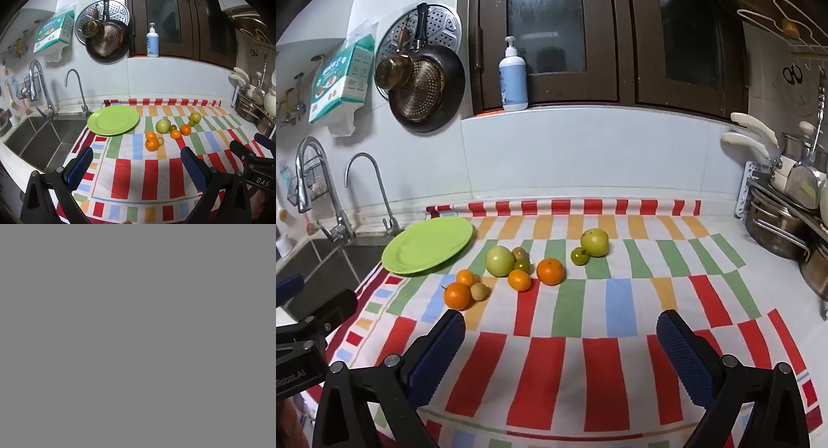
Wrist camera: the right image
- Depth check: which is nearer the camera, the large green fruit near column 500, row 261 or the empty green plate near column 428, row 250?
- The large green fruit.
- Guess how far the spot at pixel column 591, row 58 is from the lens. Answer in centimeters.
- That's 45.1 centimeters.
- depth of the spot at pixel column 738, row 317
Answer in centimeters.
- About 23.5 centimeters.
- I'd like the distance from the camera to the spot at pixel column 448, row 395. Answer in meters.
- Close to 0.184 meters.
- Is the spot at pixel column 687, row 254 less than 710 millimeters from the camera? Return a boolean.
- true
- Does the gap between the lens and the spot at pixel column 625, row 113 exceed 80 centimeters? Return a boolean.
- false
